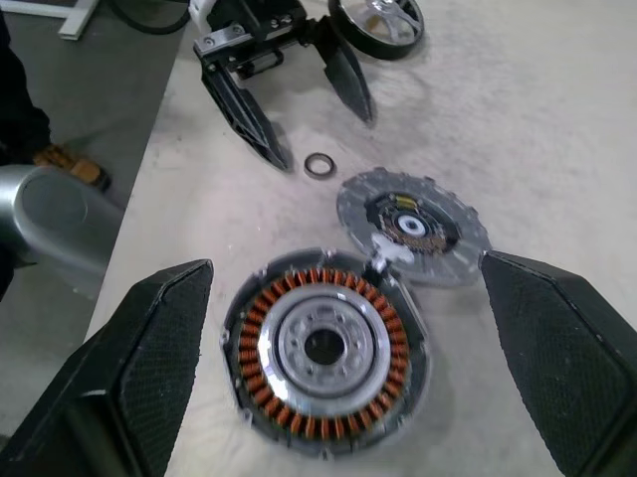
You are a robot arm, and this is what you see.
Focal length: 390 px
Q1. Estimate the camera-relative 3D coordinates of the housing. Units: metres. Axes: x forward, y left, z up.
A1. (0.178, -0.004, -0.050)

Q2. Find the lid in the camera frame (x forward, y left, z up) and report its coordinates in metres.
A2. (0.230, -0.058, 0.006)

